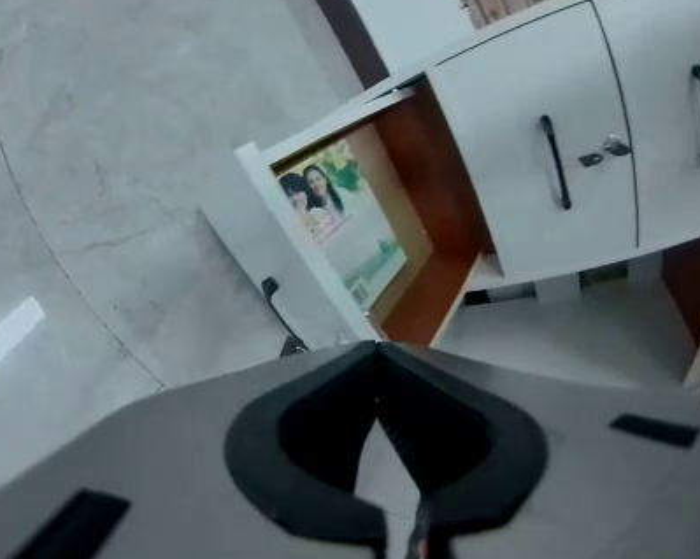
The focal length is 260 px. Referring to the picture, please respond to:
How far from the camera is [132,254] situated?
0.787 feet

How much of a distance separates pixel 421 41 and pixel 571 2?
550 mm

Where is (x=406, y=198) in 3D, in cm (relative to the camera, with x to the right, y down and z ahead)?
(9.5, -13.5, 42.9)

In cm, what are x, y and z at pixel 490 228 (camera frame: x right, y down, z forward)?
(18.1, -6.0, 31.1)

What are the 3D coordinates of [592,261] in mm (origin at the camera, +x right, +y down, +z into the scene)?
(319, -6, 277)

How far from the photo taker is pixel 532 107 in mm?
195

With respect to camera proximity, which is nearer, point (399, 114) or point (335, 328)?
point (335, 328)

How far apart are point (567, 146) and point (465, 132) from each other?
11.5 centimetres

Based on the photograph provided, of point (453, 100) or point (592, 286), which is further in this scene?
point (592, 286)

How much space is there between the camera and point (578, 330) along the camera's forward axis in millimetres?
677

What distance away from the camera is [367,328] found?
18.3 cm

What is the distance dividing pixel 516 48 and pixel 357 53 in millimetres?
613

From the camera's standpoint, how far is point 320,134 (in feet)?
0.687

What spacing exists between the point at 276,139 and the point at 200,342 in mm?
324

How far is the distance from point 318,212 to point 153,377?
0.845 ft

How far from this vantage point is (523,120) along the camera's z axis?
207 mm

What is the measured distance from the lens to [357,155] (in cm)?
34.8

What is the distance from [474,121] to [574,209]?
16.3 cm

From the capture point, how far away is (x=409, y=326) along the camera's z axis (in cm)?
37.6

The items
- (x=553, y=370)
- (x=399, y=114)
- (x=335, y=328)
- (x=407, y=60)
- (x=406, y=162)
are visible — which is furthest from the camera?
(x=553, y=370)

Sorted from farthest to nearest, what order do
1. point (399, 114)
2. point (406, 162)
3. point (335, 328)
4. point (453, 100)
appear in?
point (406, 162), point (399, 114), point (453, 100), point (335, 328)

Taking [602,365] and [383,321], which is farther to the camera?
[602,365]

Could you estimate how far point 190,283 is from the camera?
11.26 inches
